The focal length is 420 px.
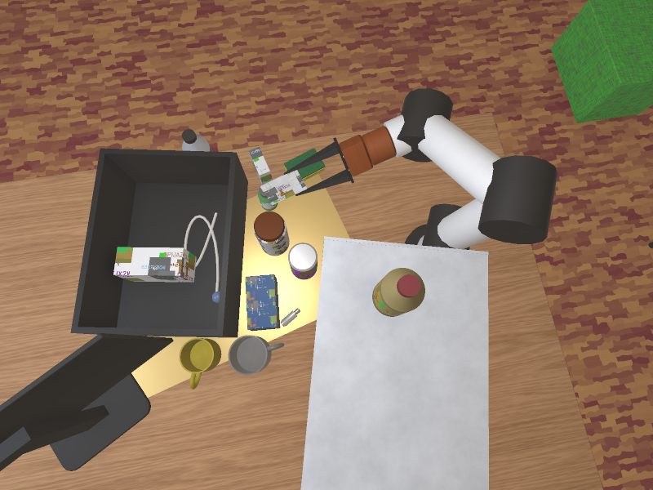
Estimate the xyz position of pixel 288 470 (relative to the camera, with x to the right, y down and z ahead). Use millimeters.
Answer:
(-85, 506, 937)

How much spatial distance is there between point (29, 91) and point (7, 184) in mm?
1103

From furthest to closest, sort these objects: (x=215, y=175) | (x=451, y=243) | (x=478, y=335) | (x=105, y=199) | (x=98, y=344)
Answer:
(x=215, y=175), (x=105, y=199), (x=451, y=243), (x=478, y=335), (x=98, y=344)

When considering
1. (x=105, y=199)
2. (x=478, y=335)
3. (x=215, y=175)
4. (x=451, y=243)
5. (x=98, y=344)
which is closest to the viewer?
(x=98, y=344)

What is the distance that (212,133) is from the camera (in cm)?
186.5

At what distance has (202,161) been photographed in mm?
953

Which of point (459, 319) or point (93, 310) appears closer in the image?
point (459, 319)

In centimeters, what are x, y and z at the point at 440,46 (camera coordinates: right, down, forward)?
(54.6, -95.3, 200.7)

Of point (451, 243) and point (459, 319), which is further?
point (451, 243)

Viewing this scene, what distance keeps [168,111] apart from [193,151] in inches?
43.85

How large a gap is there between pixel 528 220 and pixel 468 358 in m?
0.24

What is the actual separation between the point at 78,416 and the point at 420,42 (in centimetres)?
200.1

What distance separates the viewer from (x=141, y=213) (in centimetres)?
106.5

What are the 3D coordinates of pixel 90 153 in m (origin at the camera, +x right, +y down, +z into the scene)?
(-1.031, -0.397, 1.826)

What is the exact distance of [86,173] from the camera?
1092 millimetres

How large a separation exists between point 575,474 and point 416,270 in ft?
2.23

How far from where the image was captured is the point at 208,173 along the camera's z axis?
3.346ft

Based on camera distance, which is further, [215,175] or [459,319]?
[215,175]

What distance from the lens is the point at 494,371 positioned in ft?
3.29

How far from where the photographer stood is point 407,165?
3.682 ft

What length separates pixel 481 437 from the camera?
25.48 inches

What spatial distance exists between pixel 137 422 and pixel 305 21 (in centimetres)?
185.6

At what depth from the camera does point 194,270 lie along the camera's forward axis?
1.02 m
